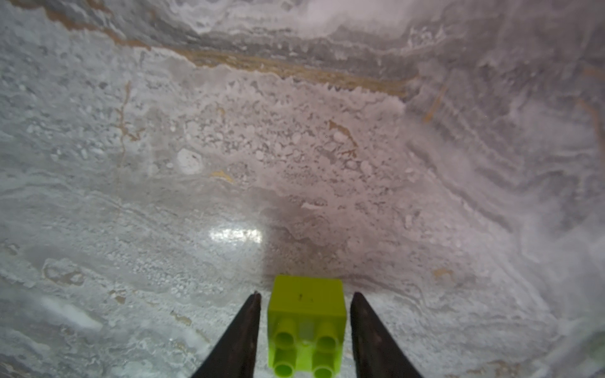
Q1. How far would I have to move to get from the point at (256, 62) to the point at (238, 363) in a straight line in centimeters?
A1. 9.6 centimeters.

Q2. How far does the camera sit from the point at (238, 302) in centimeters?
A2. 10.9 centimeters.

Q3. Looking at this photo, what's the depth of the point at (238, 363) in centimeters?
A3. 7.0 centimeters.

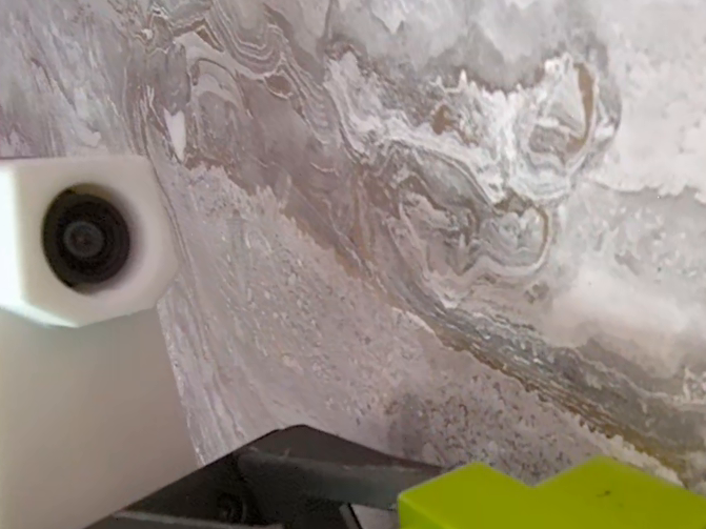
Q4. How far would I have to move to get from the point at (667, 317) to the point at (365, 98) in a straight line in centimeters?
A4. 10.3 centimeters.

Q5. How far does the camera sit from the point at (365, 98) in centimeters?
A5. 19.4 centimeters.

Q6. Looking at this photo, what's the depth of the point at (255, 48) in centimeters?
A6. 24.6 centimeters.

